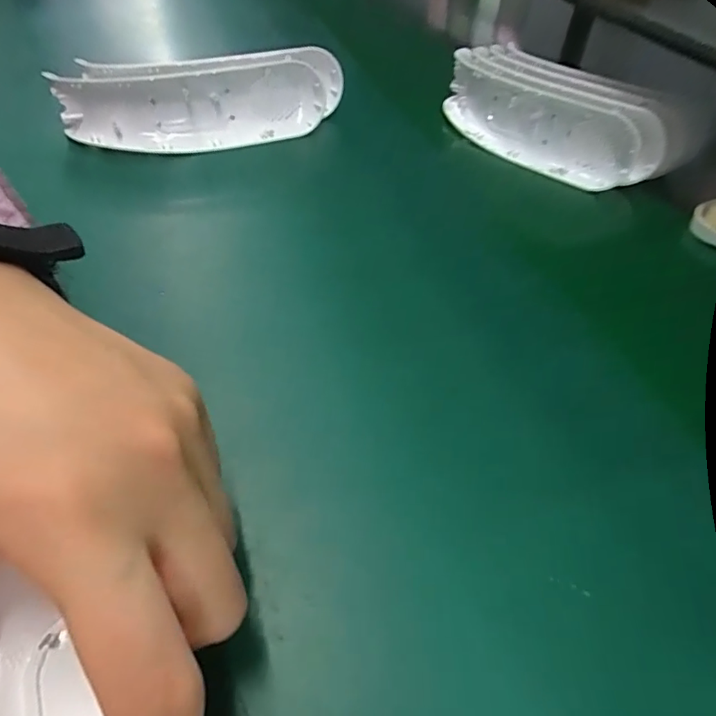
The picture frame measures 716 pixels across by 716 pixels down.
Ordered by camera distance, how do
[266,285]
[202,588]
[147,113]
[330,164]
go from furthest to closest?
1. [266,285]
2. [330,164]
3. [147,113]
4. [202,588]

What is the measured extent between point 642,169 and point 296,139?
25.6cm

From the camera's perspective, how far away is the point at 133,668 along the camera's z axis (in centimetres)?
9.5

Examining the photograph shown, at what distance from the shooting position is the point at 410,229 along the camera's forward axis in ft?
1.619

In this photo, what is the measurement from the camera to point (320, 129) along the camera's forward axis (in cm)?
39.7

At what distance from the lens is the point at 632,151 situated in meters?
0.336

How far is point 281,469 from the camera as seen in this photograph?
52.2 cm

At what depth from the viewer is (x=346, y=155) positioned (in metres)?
0.425

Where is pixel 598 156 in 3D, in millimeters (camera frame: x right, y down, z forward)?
(178, -148, 366)

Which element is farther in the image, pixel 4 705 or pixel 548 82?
pixel 548 82

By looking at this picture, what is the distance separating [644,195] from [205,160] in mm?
329

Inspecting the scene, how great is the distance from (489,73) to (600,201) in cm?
13.6

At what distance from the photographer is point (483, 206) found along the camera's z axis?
1.481ft

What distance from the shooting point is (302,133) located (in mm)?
392

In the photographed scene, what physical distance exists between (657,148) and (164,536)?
383mm

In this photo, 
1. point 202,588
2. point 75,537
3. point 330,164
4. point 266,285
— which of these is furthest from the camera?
point 266,285

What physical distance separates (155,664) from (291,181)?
1.251ft

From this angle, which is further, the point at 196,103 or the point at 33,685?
the point at 196,103

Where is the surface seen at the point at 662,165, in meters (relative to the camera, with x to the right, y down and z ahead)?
(0.218, -0.137, 0.355)

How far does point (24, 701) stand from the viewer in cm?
12.0

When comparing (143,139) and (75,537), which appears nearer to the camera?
(75,537)

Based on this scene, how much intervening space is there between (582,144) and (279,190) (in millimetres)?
239

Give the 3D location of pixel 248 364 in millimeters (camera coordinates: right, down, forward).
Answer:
(-107, 6, 487)
